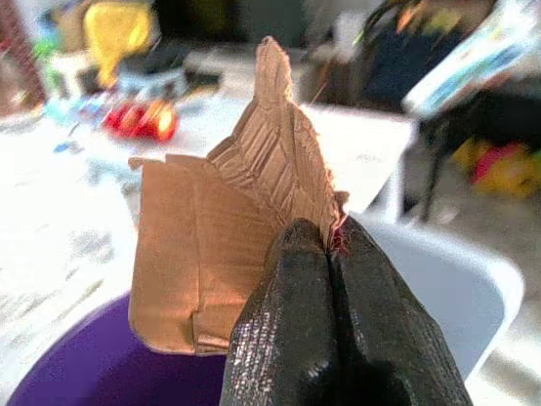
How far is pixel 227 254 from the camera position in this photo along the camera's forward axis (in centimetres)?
15.5

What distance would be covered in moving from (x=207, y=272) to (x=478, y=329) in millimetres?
324

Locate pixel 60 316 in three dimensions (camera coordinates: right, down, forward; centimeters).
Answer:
(-60.4, 32.7, 115.6)

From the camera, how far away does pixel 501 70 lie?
3.467 ft

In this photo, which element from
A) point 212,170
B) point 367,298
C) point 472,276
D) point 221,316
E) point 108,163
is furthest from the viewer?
point 108,163

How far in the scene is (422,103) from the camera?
121.3 centimetres

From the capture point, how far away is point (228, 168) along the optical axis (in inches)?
6.73

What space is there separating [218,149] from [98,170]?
0.918m

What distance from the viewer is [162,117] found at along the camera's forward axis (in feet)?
3.172

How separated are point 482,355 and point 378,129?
715mm

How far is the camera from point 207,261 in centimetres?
15.5

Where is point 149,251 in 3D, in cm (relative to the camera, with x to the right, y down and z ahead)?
(-4.8, 1.9, 16.0)

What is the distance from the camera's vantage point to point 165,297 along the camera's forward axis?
0.474 ft

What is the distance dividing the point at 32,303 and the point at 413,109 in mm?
1306

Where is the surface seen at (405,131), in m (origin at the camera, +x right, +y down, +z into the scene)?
(0.344, -0.183, 1.004)

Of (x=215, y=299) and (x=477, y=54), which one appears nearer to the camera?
(x=215, y=299)

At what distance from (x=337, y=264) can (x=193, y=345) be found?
0.077 m

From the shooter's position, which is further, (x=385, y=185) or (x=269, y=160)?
(x=385, y=185)

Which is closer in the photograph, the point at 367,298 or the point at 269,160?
the point at 367,298

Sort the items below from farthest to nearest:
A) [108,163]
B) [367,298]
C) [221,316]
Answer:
[108,163] > [221,316] > [367,298]

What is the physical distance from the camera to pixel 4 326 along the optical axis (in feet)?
3.747

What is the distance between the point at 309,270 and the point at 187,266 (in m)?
0.094

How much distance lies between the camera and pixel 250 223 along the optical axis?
0.521 ft
